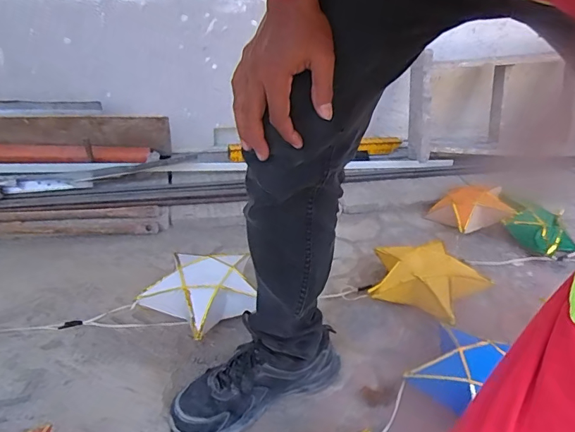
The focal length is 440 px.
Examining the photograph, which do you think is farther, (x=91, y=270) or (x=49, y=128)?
(x=49, y=128)

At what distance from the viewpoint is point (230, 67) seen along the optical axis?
4.589 ft

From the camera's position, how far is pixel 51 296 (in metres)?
0.900

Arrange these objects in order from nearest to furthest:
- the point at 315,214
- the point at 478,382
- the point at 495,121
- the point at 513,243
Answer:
the point at 315,214, the point at 478,382, the point at 513,243, the point at 495,121

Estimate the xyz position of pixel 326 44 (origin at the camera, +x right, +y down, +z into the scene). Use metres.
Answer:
(0.039, -0.168, 0.429)

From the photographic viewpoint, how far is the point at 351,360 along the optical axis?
34.69 inches

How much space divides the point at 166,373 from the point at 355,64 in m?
0.601

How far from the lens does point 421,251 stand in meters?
1.004

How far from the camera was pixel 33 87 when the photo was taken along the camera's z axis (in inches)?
48.09

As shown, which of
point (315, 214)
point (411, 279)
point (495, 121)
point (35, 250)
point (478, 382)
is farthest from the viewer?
point (495, 121)

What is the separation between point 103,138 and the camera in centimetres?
126.3

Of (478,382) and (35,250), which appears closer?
(478,382)

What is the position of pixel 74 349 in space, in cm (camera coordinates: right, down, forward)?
(-38.2, 23.9, 78.0)

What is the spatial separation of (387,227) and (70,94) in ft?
3.181

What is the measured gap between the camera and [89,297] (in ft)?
2.940

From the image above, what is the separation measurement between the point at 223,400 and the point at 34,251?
0.622 meters

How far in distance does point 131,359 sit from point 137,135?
706 mm

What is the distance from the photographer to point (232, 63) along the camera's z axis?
1376 millimetres

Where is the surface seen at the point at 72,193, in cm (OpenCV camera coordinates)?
(-56.2, -5.8, 113.6)

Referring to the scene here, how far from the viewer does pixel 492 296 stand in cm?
101.7

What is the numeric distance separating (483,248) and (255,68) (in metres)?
0.952

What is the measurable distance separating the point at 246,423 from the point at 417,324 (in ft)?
1.312
